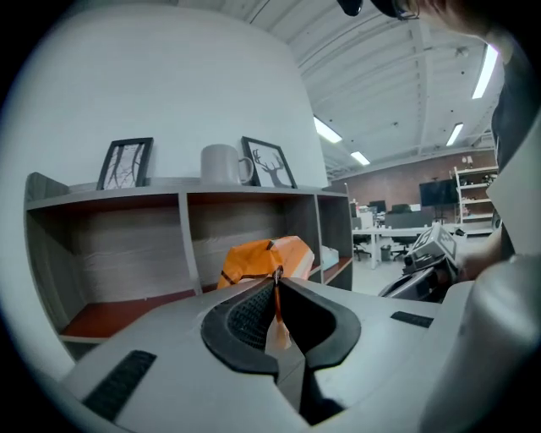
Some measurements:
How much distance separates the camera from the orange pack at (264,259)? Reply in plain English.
It's 0.11 m away.
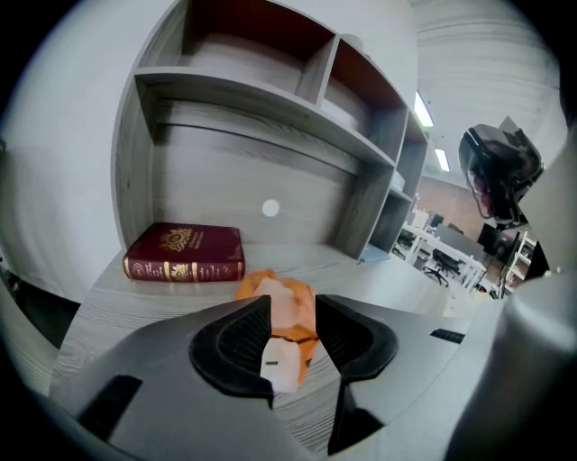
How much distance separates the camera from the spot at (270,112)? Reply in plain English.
It's 0.23 m away.
